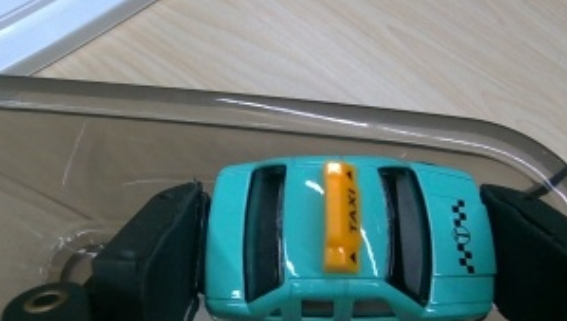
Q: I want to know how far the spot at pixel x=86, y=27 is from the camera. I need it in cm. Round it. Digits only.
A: 27
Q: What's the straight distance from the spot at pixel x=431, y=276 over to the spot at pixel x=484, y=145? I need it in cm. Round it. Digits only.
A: 3
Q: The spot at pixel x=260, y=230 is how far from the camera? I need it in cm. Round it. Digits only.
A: 8
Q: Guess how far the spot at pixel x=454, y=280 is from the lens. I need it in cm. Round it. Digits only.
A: 8
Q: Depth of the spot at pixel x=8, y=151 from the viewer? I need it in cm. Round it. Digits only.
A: 25
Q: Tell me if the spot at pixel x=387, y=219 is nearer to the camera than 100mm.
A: Yes
